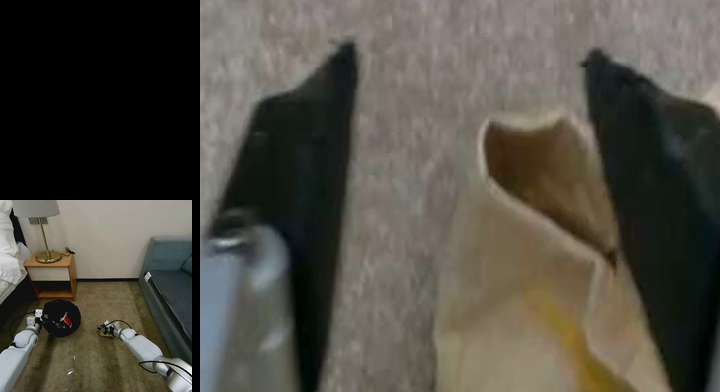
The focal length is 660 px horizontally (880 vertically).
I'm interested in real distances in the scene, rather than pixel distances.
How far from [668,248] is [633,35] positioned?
0.525 feet

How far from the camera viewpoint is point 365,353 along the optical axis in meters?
0.207

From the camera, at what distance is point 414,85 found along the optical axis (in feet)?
0.777

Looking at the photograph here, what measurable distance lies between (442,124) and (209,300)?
16.4 centimetres

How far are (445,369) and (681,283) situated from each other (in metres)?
0.108

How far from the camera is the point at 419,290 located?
21.4 centimetres

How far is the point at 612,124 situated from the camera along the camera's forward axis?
0.389ft

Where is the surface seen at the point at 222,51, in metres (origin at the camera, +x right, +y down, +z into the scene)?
(-0.089, -0.040, 0.238)

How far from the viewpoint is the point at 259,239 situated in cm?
8.3

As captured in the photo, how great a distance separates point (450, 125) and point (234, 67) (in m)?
0.082

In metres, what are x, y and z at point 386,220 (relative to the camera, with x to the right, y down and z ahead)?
(-0.025, 0.006, 0.221)

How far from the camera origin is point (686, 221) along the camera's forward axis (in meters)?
0.093

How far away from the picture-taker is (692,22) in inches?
9.82

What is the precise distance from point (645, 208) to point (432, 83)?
0.141m

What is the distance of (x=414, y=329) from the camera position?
210mm

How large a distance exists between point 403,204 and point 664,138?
132mm

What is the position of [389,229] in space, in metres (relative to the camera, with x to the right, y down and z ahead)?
(-0.023, 0.008, 0.220)

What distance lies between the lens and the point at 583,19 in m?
0.248
